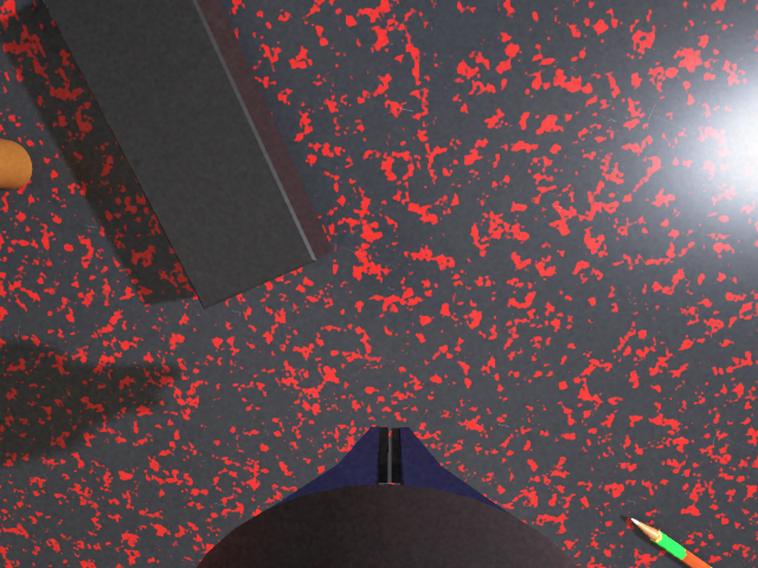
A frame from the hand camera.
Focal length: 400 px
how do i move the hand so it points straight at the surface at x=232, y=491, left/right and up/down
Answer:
Before approaching the surface at x=232, y=491, the arm must first move 3.7in to the left and 4.1in down.
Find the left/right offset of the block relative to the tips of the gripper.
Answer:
I need to move sideways to line up with the block, and the move is 3.0in to the left.
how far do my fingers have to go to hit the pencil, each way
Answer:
Measured from the fingertips in the gripper frame, the pencil lies 6.2in to the right, 4.9in down and 3.4in forward.
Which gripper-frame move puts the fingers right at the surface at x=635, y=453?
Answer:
The TCP reaches the surface at x=635, y=453 after a tool-frame translation of 5.3in to the right, 2.8in down and 3.7in forward.
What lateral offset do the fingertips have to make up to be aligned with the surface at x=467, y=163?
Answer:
Lining my fingers up with the surface at x=467, y=163 takes a sideways move of 1.4in to the right.
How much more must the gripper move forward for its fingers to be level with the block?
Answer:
Along the tool axis, the block sits beyond the tool tip by 2.3in.
